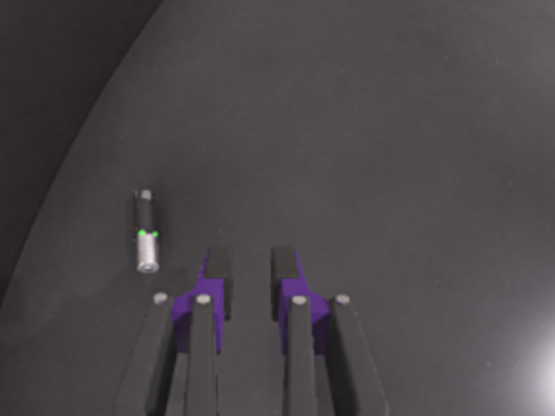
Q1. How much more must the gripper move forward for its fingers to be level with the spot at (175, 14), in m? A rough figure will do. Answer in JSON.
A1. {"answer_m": 0.36}

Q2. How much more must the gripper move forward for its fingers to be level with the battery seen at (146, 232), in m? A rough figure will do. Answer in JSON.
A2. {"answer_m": 0.10}

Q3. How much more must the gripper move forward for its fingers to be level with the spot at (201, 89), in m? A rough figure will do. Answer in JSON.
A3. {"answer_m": 0.23}

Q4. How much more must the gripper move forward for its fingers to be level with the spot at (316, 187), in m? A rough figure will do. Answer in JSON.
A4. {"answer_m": 0.11}

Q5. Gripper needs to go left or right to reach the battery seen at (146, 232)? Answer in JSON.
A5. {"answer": "left"}

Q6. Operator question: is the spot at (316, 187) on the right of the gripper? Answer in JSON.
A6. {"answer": true}

